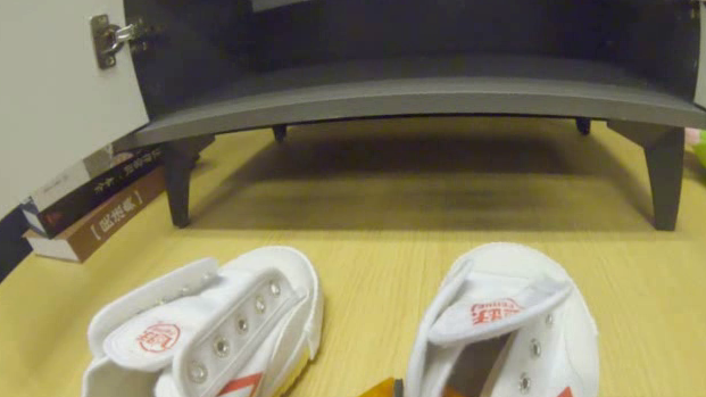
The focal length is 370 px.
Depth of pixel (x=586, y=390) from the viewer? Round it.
10 cm.
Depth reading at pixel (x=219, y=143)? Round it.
60 cm.
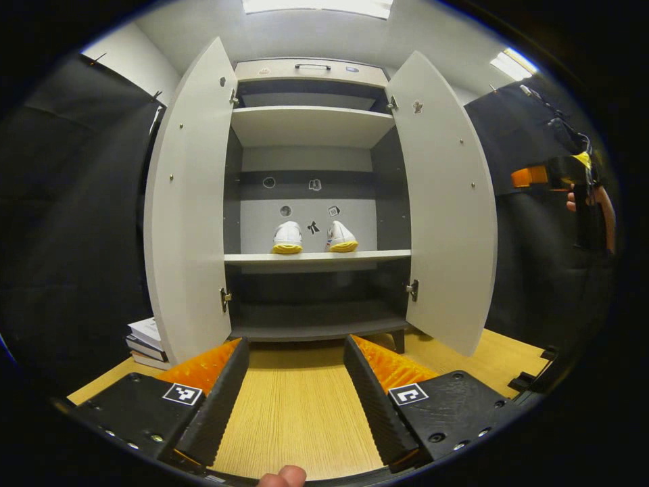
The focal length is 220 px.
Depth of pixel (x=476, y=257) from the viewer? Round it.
28 cm.
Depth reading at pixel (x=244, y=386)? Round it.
35 cm.
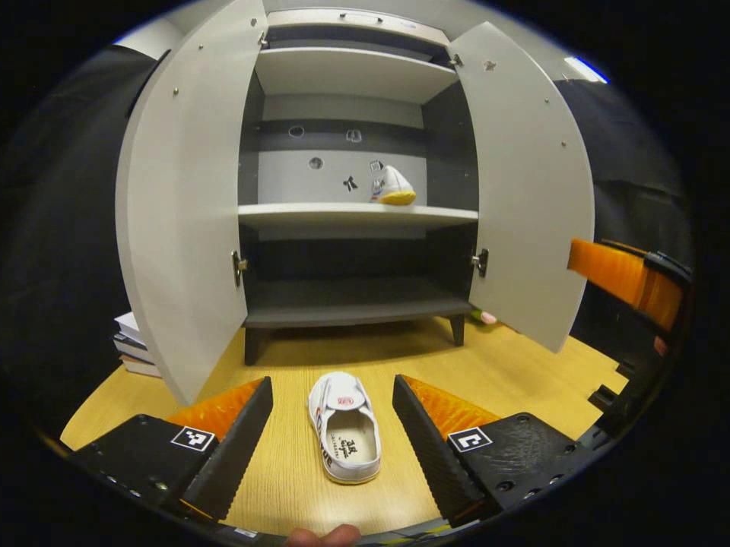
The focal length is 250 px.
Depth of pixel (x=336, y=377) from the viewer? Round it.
34 cm.
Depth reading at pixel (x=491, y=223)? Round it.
39 cm.
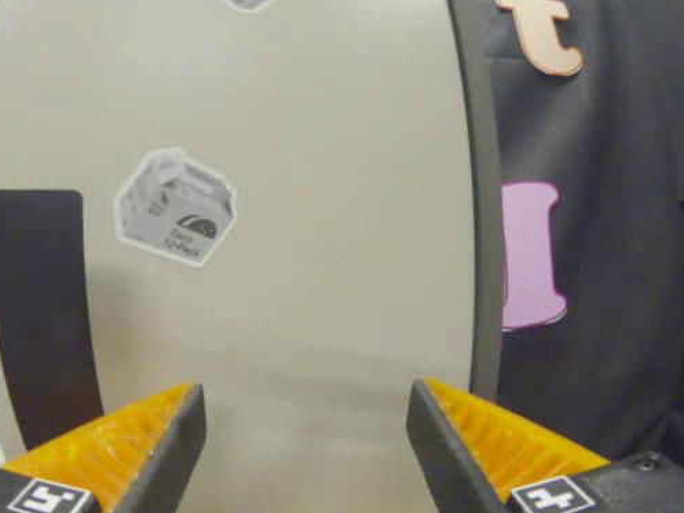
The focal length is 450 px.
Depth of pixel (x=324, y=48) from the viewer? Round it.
22 cm.
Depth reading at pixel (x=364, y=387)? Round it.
24 cm.
